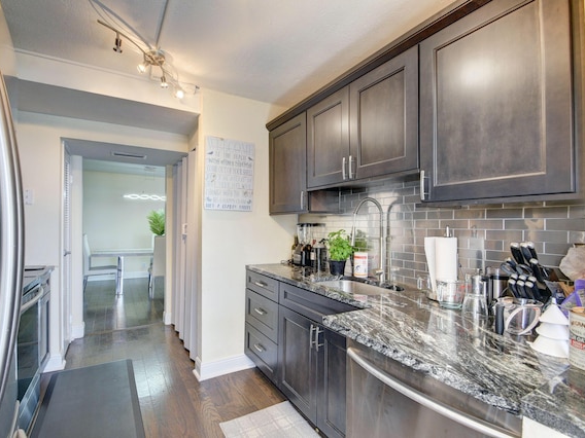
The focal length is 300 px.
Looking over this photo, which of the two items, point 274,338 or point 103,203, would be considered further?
point 103,203

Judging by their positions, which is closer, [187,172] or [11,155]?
[11,155]

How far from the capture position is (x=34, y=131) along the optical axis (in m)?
2.57

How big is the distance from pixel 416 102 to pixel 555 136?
0.62m

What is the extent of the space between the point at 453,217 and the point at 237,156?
5.90ft

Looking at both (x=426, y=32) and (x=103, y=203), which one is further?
(x=103, y=203)

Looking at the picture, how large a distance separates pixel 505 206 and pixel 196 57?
211cm

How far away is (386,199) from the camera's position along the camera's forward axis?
85.3 inches

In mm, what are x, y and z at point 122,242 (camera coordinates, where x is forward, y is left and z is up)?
(6586, 3814, -518)

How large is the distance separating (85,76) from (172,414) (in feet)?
8.20

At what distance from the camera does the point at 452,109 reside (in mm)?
1361

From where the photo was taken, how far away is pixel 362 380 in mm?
1126

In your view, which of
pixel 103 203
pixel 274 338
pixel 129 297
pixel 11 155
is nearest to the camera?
pixel 11 155

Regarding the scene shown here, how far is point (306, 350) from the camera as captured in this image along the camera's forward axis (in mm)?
1884

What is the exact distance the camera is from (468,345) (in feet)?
3.22

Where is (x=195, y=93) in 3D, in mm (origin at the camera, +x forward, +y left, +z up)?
(2498, 822, 1062)

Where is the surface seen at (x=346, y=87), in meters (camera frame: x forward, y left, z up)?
(1.97, -0.35, 0.86)

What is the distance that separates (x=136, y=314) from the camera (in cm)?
416

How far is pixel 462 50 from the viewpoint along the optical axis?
4.36 feet

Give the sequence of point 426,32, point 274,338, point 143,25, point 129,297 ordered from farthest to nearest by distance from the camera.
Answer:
point 129,297 > point 274,338 > point 143,25 > point 426,32

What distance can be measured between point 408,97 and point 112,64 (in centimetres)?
207

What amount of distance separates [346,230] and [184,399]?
180cm

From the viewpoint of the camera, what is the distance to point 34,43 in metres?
1.90
